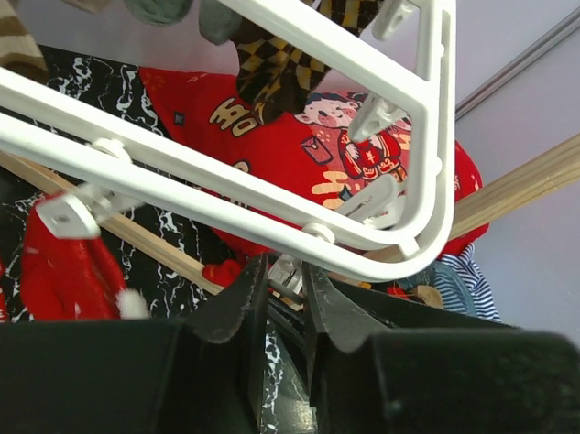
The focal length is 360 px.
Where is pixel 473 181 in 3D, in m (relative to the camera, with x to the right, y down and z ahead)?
(0.374, -0.072, 0.723)

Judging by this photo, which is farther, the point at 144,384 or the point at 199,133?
the point at 199,133

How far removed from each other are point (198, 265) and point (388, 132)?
1.283 ft

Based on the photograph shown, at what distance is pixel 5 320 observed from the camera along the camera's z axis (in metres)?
0.409

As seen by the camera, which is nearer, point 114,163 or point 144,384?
point 144,384

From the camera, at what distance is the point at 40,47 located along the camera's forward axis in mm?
579

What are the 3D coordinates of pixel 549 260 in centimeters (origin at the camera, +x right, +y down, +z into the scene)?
(56.2, 9.5, 76.2)

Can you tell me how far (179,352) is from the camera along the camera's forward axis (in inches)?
1.57

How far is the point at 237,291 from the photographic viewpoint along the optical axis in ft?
0.332

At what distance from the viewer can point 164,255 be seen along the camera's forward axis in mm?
501

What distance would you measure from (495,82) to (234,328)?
100.6 cm

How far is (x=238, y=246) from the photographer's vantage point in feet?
1.706

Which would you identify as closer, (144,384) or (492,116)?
(144,384)

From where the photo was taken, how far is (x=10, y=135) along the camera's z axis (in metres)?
0.088

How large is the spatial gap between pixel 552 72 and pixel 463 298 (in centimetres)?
53.5

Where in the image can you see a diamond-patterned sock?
(282, 70)

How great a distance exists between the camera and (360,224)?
0.126m

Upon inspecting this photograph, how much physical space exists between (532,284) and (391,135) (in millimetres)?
499
